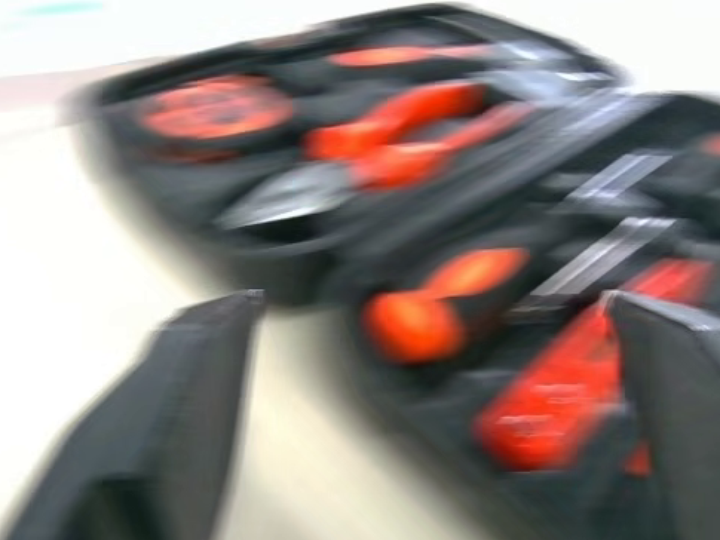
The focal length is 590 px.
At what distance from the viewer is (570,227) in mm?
207

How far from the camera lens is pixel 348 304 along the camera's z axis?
16.9 centimetres

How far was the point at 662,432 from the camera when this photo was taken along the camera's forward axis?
8.3cm

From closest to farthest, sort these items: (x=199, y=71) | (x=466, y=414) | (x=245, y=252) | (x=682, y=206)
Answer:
1. (x=466, y=414)
2. (x=245, y=252)
3. (x=682, y=206)
4. (x=199, y=71)

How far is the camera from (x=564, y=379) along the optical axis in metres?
0.148

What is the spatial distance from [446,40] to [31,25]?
0.728 feet

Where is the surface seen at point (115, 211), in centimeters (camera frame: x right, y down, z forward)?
(-9.2, -2.2, 22.7)

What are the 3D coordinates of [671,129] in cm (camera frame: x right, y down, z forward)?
(14.6, -6.6, 27.0)

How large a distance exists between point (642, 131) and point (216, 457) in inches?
9.72

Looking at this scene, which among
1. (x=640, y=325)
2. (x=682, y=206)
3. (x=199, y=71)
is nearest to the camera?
(x=640, y=325)

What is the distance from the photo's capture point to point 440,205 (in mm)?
201

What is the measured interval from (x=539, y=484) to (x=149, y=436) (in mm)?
93

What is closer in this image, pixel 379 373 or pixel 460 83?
pixel 379 373

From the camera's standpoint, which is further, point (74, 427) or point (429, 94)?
point (429, 94)

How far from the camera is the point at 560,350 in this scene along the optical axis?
0.157 metres

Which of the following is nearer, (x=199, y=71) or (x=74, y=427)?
(x=74, y=427)

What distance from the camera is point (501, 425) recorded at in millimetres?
137

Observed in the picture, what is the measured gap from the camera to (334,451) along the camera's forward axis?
0.151m

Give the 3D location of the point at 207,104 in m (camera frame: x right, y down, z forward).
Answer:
(-0.061, -0.066, 0.240)

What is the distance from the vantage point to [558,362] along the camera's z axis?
0.501 feet

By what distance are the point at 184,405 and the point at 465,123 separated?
0.215 metres

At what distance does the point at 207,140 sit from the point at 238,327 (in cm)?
14.6

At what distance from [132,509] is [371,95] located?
23.5 centimetres
